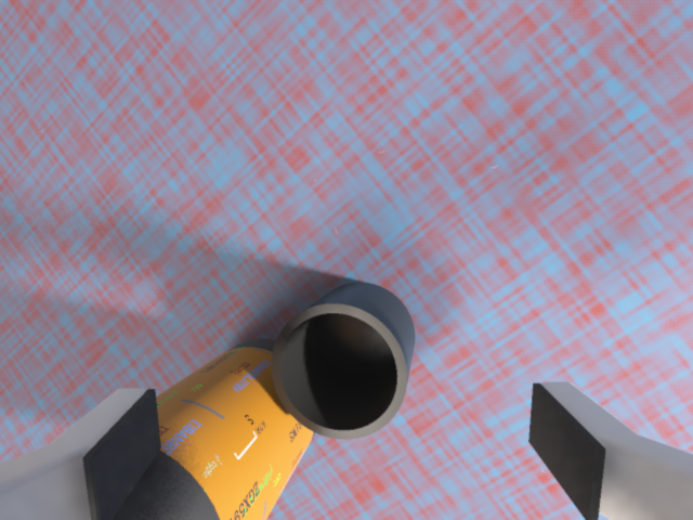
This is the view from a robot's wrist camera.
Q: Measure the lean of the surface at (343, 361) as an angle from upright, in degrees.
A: 90
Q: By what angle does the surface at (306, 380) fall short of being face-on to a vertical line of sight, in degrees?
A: 90
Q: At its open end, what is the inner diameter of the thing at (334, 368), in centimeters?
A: 5
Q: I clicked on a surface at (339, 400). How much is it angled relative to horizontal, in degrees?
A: 90
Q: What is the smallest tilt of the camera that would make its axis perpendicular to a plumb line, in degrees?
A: 76
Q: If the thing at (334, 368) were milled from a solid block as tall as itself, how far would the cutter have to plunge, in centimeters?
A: 5
